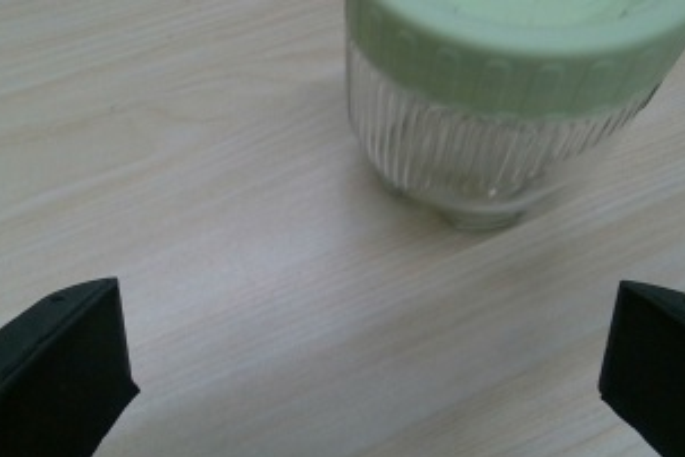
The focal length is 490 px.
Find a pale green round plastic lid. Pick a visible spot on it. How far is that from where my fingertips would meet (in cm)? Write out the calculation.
Where the fingertips would meet: pixel (360, 304), depth ≈ 11.4 cm
Pale green round plastic lid: pixel (521, 57), depth ≈ 9.3 cm
Ahead = object depth − fingertip depth = 9.3 − 11.4 = -2.1 cm
Right of the fingertips ≈ 2.9 cm
Down from the fingertips ≈ -4.8 cm
Total distance = √(ahead² + right² + down²) = √((-2.1)² + 2.9² + (-4.8)²) = 6.0 cm
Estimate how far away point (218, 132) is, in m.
0.18
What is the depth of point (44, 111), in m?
0.19
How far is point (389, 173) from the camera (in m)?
0.14
